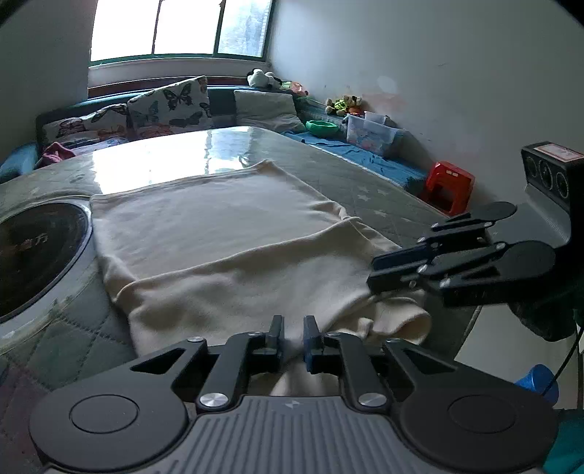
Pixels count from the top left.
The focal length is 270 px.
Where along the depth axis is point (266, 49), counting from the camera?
2485 millimetres
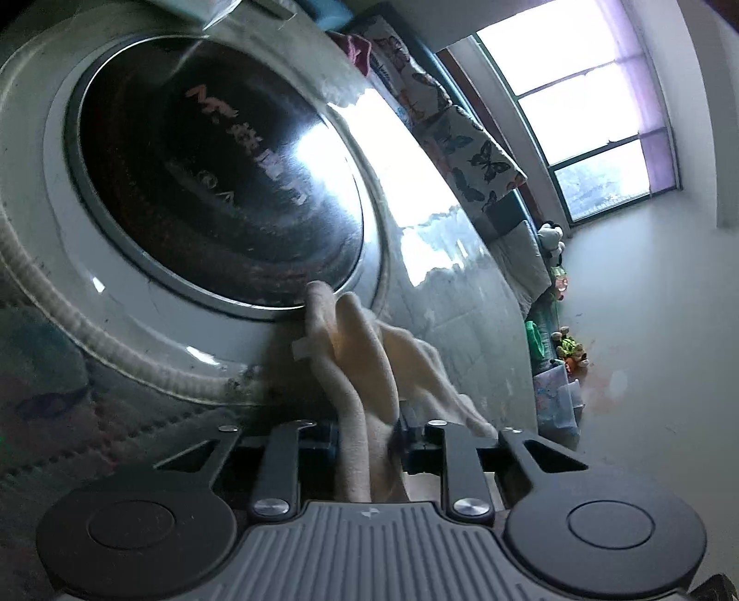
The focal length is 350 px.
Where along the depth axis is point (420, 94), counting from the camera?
1369 millimetres
